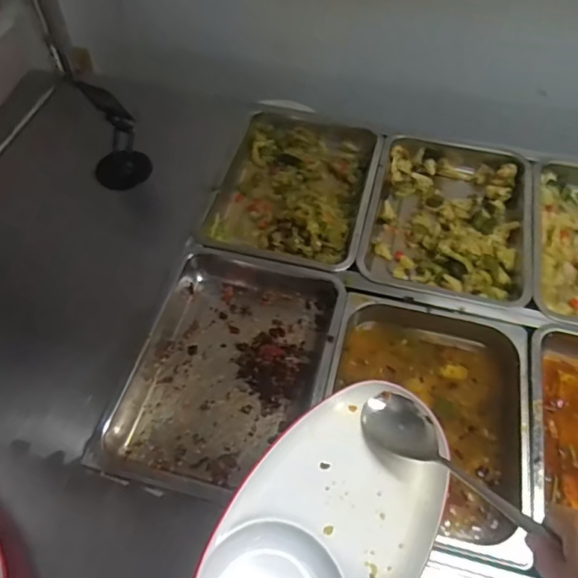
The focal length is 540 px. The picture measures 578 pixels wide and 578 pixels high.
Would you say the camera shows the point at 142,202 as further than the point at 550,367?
Yes

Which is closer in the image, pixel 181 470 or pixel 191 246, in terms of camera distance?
pixel 181 470

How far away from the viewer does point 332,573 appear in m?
0.478

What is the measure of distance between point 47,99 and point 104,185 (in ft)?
0.820

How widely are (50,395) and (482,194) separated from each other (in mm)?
775

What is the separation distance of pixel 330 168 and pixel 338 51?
3.529ft

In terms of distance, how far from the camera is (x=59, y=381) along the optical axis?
28.29 inches

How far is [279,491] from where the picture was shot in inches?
20.42

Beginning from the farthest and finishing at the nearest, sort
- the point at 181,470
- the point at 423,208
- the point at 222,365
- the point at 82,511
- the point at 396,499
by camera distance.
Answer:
the point at 423,208, the point at 222,365, the point at 181,470, the point at 82,511, the point at 396,499

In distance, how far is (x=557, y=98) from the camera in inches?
92.61

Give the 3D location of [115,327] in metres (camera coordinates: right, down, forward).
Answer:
(-0.239, 0.053, 0.743)

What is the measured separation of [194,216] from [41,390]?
0.354 metres

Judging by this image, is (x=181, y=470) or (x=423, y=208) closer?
(x=181, y=470)

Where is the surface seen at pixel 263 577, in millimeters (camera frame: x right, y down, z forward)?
(-22, 255, 478)

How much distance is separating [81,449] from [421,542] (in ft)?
1.352

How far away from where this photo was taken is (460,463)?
68.8 centimetres

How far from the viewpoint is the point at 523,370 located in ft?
2.392

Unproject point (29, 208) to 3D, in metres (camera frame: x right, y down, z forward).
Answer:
(-0.438, -0.135, 0.913)

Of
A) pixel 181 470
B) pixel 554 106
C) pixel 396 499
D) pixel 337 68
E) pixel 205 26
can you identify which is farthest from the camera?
pixel 554 106

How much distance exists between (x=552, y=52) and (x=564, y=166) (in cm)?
151.6

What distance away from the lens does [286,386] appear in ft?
2.481

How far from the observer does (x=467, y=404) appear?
29.29 inches

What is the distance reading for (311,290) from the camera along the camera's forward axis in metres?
0.839
